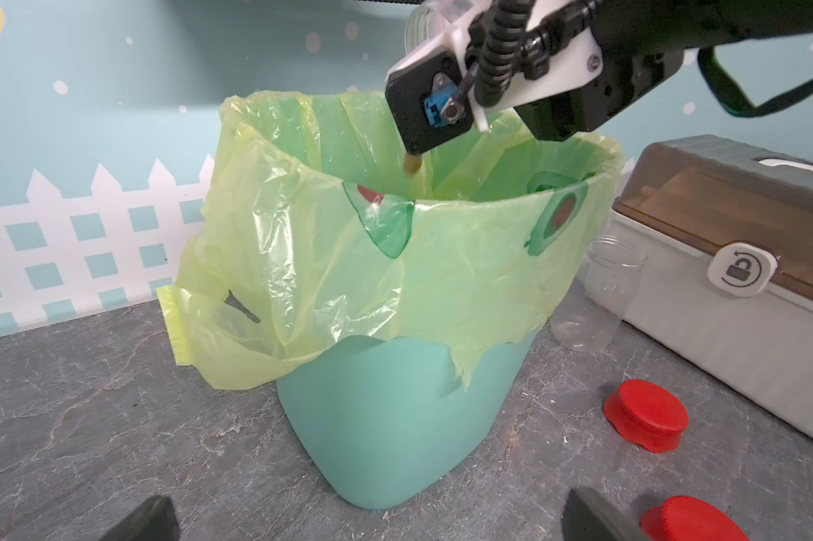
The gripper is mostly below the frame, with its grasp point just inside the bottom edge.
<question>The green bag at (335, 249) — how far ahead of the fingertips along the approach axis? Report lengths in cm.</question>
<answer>9.1cm</answer>
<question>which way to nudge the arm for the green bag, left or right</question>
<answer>left</answer>
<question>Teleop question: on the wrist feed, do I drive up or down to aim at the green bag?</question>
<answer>up</answer>
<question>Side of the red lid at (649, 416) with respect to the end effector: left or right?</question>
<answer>right</answer>
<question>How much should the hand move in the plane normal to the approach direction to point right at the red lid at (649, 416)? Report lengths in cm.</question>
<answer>right by 28.2cm, down by 17.9cm</answer>
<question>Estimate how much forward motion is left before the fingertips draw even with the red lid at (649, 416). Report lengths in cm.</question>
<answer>23.0cm</answer>
